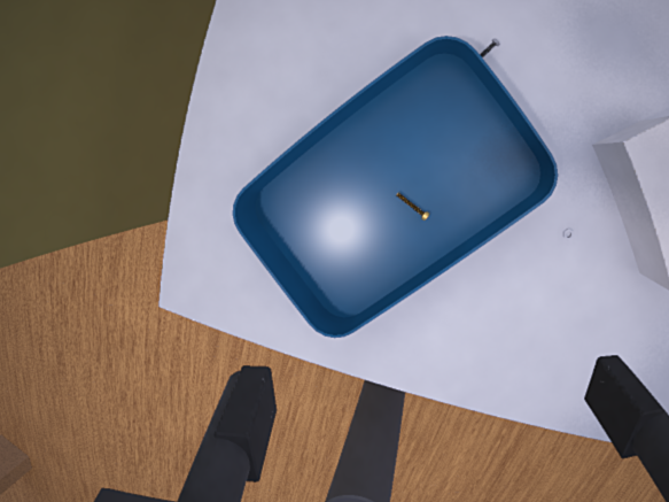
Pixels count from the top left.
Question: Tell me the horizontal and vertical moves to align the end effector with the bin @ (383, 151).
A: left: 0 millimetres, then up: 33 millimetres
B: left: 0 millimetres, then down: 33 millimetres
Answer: A: left: 0 millimetres, then up: 33 millimetres

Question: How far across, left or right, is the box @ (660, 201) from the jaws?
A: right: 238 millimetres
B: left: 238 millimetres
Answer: A: right: 238 millimetres

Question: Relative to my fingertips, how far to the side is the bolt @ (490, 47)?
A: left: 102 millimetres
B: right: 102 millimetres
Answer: B: right: 102 millimetres

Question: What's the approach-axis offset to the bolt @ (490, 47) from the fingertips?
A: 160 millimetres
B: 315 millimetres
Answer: B: 315 millimetres

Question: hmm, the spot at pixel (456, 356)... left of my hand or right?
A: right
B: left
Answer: A: right

